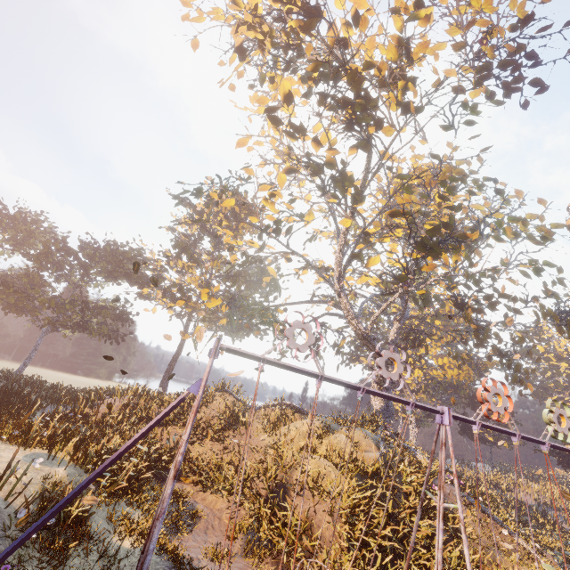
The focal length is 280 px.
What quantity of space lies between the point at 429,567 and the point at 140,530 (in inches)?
432

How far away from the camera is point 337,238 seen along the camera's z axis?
73.2ft

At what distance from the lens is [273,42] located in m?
12.2

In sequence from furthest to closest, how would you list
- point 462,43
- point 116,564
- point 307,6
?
point 307,6, point 462,43, point 116,564

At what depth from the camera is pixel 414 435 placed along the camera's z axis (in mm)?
44969

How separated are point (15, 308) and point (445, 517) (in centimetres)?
4794

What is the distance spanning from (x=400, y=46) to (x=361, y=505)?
21.0 m

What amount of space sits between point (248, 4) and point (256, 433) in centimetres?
2212

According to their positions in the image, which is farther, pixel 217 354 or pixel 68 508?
pixel 68 508

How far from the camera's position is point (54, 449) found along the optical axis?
12477mm

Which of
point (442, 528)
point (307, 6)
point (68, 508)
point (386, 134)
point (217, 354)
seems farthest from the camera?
point (386, 134)

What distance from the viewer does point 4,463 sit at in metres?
10.0

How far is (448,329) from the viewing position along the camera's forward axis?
42.9 metres

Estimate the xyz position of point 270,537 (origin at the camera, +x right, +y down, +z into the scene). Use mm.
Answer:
(-553, 9510, 10734)

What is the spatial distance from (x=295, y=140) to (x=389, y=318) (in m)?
18.7

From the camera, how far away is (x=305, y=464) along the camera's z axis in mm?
13797

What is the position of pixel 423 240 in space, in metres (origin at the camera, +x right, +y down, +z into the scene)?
(7.61, -2.42, 15.66)

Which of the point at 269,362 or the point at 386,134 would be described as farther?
the point at 386,134

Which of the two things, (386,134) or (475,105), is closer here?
(475,105)

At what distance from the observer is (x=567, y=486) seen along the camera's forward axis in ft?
134

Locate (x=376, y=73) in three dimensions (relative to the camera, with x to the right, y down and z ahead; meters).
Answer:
(4.21, -9.75, 13.14)

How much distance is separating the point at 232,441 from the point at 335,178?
16.7 m

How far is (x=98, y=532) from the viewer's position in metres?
8.92
